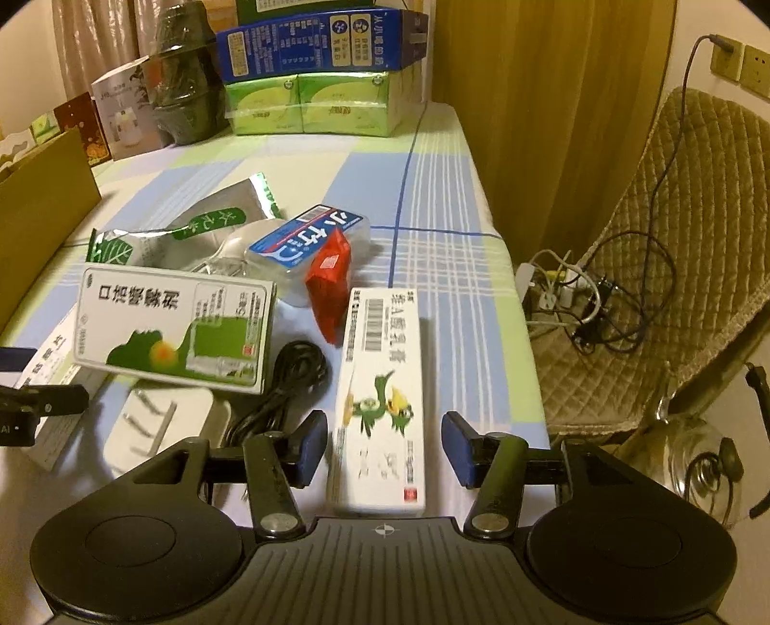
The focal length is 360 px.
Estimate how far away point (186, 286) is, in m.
0.160
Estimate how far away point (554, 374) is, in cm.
59.1
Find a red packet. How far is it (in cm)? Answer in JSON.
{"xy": [327, 281], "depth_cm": 19.7}
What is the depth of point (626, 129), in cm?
56.7
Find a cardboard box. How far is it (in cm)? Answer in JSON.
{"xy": [362, 40], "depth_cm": 35.1}
